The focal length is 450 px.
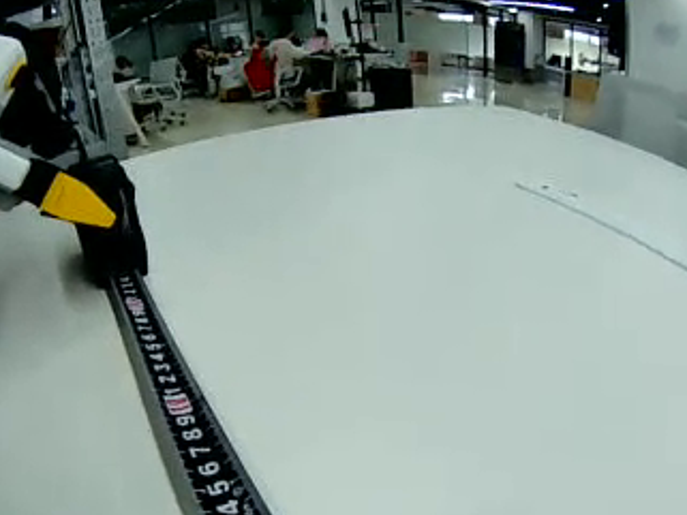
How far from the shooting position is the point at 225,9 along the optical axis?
19.138 ft

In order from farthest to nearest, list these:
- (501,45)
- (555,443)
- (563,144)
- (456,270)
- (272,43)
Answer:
1. (501,45)
2. (272,43)
3. (563,144)
4. (456,270)
5. (555,443)

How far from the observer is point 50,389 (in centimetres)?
19.6

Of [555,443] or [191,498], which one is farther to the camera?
[555,443]

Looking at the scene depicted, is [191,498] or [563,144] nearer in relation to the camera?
[191,498]

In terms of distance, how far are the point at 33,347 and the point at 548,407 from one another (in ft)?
0.965

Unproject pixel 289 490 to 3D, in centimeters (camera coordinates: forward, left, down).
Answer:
(15.4, 1.8, 8.8)

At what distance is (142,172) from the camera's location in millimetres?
556

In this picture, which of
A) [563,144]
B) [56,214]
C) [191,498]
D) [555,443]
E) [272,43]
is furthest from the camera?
[272,43]

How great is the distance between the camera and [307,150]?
0.602 m

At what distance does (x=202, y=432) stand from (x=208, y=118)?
5.356m

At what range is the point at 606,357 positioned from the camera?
8.93 inches

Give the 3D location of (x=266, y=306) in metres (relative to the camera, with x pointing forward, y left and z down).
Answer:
(0.267, 0.046, 0.029)

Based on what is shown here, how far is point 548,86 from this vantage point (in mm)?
5810

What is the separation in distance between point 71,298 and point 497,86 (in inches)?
244.88

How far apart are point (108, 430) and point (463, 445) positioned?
0.160 metres

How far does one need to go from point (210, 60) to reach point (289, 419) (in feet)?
21.311

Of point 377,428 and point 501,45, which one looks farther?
point 501,45

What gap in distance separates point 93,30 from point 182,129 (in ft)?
12.996

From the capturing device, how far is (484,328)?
0.817 feet

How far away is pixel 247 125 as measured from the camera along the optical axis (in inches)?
177.22

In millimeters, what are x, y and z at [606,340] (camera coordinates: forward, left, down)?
(240, -163, 42)

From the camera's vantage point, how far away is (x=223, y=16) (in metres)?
5.845
